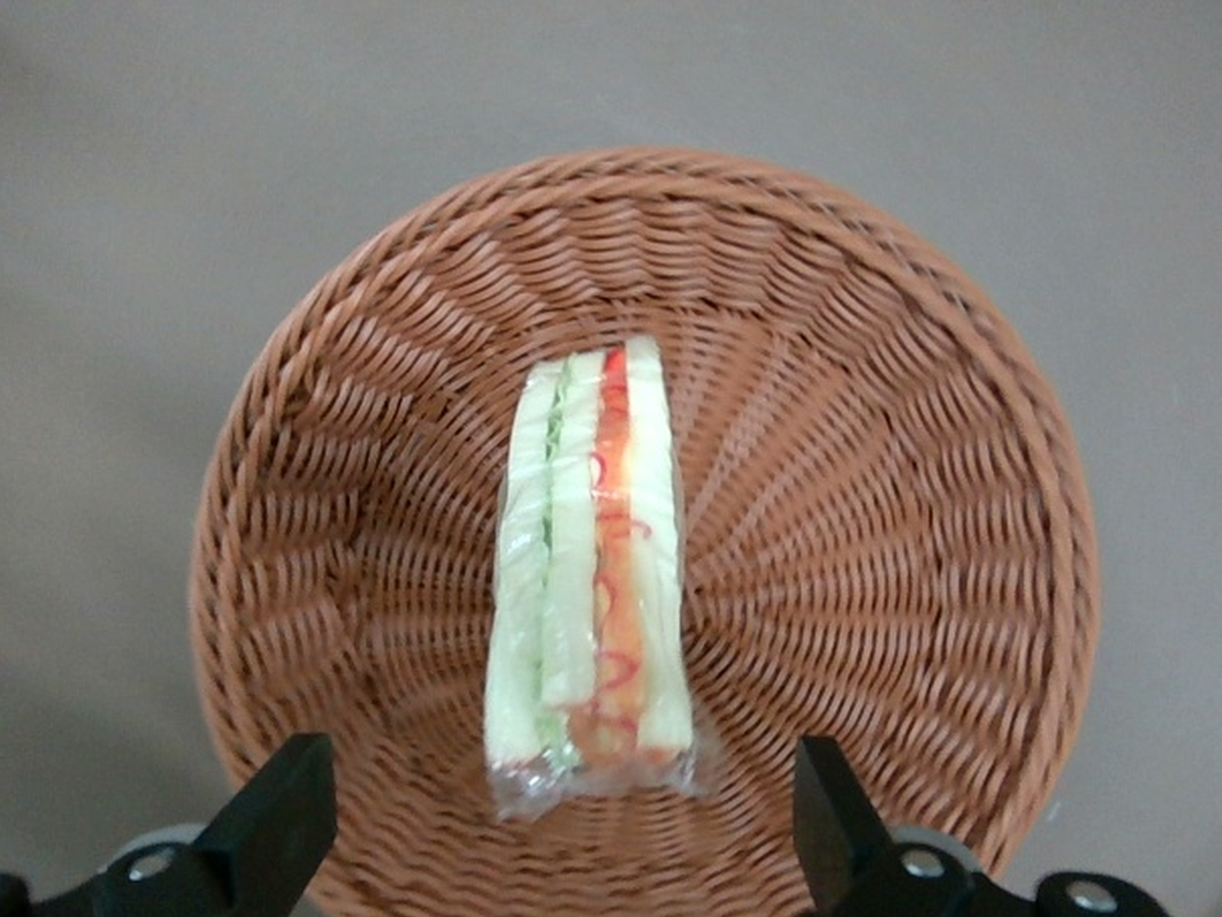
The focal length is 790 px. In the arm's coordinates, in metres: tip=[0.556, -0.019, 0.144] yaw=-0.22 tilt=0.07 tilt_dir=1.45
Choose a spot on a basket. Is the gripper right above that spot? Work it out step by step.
Basket: at (383, 403)
Going straight down, the gripper lands at: (577, 710)
Gap right in the picture ≈ -0.074 m
Gap up in the picture ≈ 0.074 m
Picture right, in the arm's axes = (cos(yaw), sin(yaw)) = (cos(-0.22), sin(-0.22)) = (0.976, -0.218)
Picture up, in the arm's axes = (-sin(yaw), cos(yaw)) = (0.218, 0.976)
Move = gap right × picture right + gap up × picture up = -0.074 × (0.976, -0.218) + 0.074 × (0.218, 0.976) = (-0.056, 0.088) m
New position = tip + move = (0.556, -0.019) + (-0.056, 0.088) = (0.500, 0.069) m
Length of the move = √((-0.056)² + 0.088²) = 0.104 m
Lined up (within 0.02 m)? 0.104 ≥ 0.02, so no
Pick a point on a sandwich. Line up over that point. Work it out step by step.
Sandwich: at (593, 567)
Going straight down, the gripper lands at: (577, 710)
Gap right in the picture ≈ 0.003 m
Gap up in the picture ≈ 0.029 m
Picture right, in the arm's axes = (cos(yaw), sin(yaw)) = (cos(-0.22), sin(-0.22)) = (0.976, -0.218)
Picture up, in the arm's axes = (-sin(yaw), cos(yaw)) = (0.218, 0.976)
Move = gap right × picture right + gap up × picture up = 0.003 × (0.976, -0.218) + 0.029 × (0.218, 0.976) = (0.009, 0.028) m
New position = tip + move = (0.556, -0.019) + (0.009, 0.028) = (0.565, 0.009) m
Length of the move = √(0.009² + 0.028²) = 0.029 m
Lined up before moving (within 0.02 m)? 0.029 ≥ 0.02, so no
